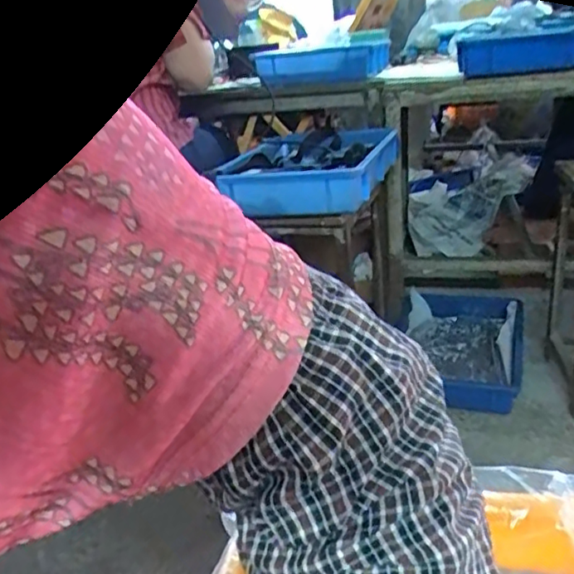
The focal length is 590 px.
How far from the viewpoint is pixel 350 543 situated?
0.795 ft

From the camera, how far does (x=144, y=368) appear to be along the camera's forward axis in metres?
0.200

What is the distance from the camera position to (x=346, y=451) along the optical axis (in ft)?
0.786

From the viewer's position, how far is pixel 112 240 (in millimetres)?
178

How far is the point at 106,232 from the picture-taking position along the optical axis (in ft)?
0.580

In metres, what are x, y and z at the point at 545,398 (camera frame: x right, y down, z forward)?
(0.551, 0.238, 1.269)

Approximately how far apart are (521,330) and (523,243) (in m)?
0.364

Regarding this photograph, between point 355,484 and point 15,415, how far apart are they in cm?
12.9

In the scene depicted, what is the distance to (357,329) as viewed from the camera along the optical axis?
0.806ft

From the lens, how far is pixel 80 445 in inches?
7.87

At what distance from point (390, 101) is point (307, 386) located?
1228mm

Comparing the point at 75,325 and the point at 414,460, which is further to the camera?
the point at 414,460

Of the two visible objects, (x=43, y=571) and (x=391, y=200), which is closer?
(x=43, y=571)

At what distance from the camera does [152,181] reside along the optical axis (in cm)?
18.8

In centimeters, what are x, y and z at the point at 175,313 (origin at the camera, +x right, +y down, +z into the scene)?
(-3.7, 0.9, 19.7)

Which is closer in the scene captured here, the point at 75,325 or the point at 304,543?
the point at 75,325

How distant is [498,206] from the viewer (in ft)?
6.255

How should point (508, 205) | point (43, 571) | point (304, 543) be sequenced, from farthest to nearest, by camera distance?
point (508, 205), point (43, 571), point (304, 543)

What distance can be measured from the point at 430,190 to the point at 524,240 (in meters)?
0.710

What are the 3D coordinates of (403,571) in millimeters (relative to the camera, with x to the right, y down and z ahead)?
(48, 116, 243)

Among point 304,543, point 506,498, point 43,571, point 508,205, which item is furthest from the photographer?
point 508,205

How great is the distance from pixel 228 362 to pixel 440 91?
3.855 ft

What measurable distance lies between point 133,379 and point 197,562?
86.4 cm
